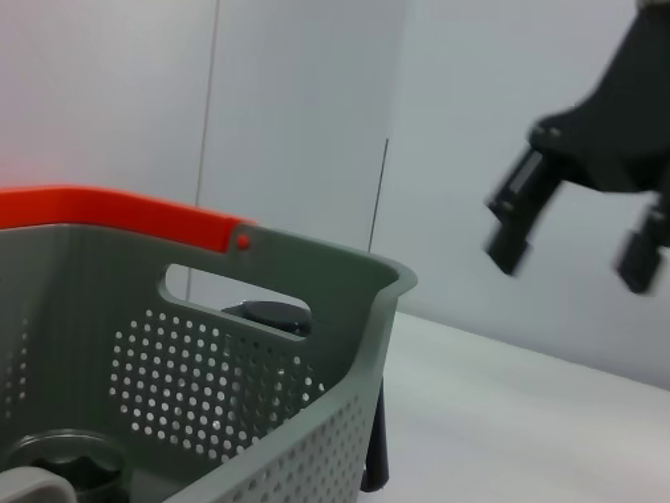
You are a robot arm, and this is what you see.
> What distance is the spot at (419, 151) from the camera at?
Maybe 98.4 cm.
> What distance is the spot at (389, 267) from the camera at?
Maybe 44.2 cm.
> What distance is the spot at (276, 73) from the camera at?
Maybe 73.8 cm.
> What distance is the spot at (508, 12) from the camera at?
Maybe 91.4 cm.
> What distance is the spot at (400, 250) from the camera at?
Maybe 101.5 cm.
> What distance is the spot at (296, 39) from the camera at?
Maybe 75.3 cm.
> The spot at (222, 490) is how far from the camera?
Approximately 26.6 cm.
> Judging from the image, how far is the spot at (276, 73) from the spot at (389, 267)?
I'd say 35.2 cm.
